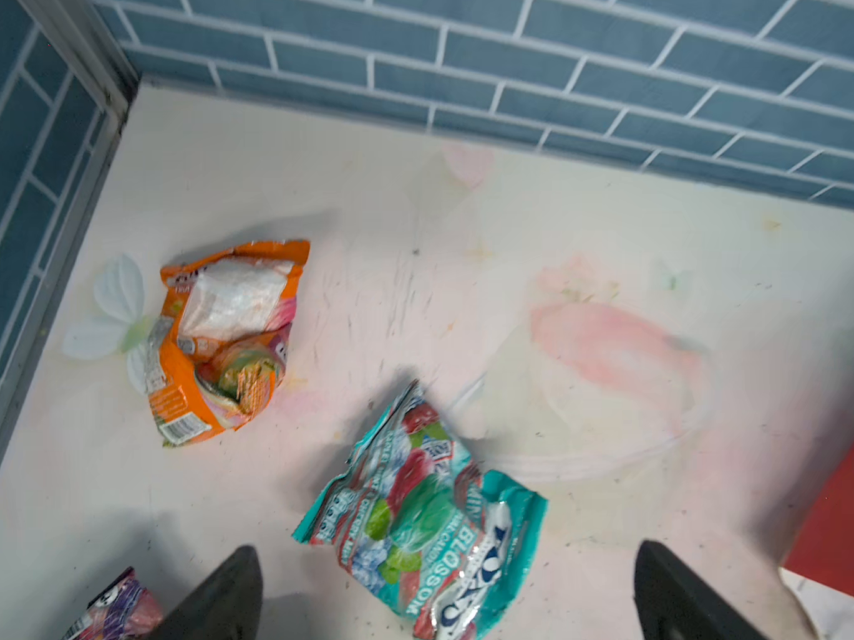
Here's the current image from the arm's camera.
If this photo were turned upside down, would the orange packet near (189,411) show up to the left or right of the multicolour packet near (431,528)? Answer: right
If the arm jogs its gripper a bit to the right in the camera image, does that move it toward or away from the orange packet near (189,411)? Answer: away from
